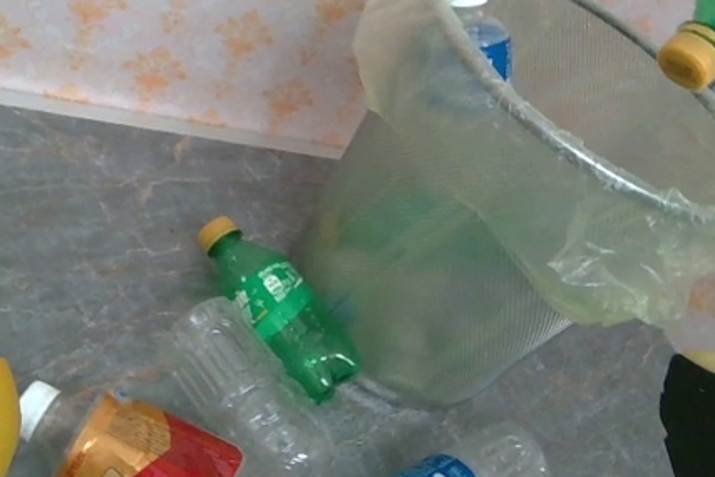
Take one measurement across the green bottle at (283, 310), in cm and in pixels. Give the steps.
Actual size: about 15.8 cm
Edge pixels: (212, 222), (341, 382)
Size in pixels = sqrt((341 - 212)^2 + (382 - 222)^2) = 206 px
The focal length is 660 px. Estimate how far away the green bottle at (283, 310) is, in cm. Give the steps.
Distance from the camera = focal length * actual size / size in pixels = 660 * 15.8 / 206 = 50.6 cm
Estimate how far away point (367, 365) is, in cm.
50.4
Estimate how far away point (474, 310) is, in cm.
43.0
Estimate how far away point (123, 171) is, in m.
0.576
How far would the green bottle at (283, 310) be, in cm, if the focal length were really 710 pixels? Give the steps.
Distance from the camera = focal length * actual size / size in pixels = 710 * 15.8 / 206 = 54.5 cm
